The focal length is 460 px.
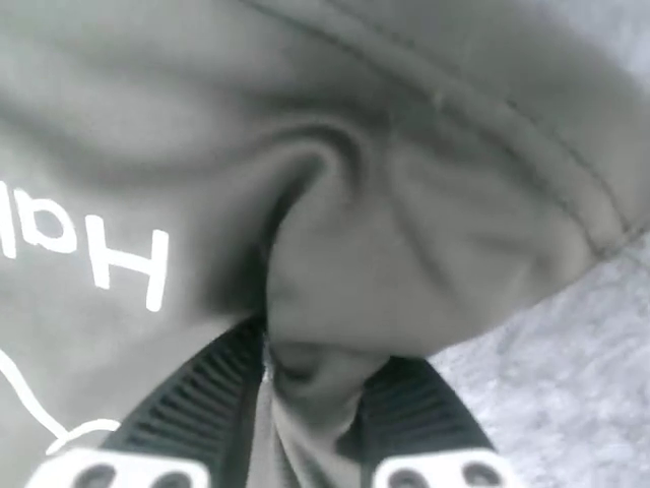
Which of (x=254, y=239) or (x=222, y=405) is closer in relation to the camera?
(x=222, y=405)

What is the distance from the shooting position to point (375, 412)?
0.296ft

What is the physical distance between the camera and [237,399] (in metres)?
0.095

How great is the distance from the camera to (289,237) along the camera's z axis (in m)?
0.113

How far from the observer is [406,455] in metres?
0.080

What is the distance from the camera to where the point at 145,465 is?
0.077m

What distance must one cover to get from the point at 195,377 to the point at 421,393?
4.8 cm

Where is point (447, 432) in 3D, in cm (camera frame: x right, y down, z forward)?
(2.1, 3.5, 8.5)

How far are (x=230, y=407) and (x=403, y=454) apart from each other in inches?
1.40

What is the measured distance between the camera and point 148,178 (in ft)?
0.370

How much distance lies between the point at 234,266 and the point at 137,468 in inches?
2.15

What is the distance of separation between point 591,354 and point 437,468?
0.230ft

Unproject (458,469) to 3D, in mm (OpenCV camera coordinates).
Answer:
(21, 38, 77)

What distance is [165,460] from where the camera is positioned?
0.259 ft

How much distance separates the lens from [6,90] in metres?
0.108

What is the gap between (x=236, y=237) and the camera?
117mm

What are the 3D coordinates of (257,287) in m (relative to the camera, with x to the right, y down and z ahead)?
(-0.021, 0.012, 0.124)

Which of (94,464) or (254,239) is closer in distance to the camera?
(94,464)

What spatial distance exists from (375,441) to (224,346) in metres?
0.044

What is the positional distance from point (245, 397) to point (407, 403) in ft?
0.112
